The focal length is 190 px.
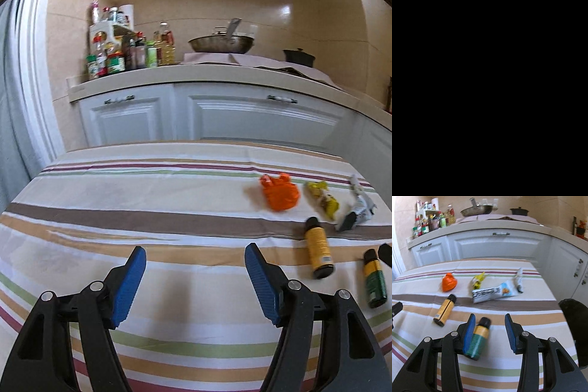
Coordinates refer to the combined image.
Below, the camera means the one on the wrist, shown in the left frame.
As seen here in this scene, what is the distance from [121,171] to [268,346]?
319 mm

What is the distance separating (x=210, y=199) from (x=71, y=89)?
0.71 meters

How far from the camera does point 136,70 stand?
1.653ft

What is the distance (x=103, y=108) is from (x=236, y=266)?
0.71 m

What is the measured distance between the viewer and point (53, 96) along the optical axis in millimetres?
451

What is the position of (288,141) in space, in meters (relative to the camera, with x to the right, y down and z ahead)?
(0.385, -0.227, 0.681)

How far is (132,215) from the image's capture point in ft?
0.71

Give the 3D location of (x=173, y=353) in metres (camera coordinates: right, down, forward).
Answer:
(-0.017, 0.116, 0.099)

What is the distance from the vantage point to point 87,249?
17.4cm

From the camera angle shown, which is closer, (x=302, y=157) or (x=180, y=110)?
(x=302, y=157)

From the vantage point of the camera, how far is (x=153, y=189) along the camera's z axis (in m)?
0.26

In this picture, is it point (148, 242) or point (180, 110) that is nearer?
point (148, 242)

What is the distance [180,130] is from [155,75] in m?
0.23

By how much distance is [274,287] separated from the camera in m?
0.07

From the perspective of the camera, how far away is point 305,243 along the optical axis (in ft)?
0.58

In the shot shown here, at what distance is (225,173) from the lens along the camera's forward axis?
0.957 ft

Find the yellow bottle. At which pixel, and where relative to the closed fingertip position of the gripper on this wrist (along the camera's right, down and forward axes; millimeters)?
[319, 250], offset (122, 13, 17)
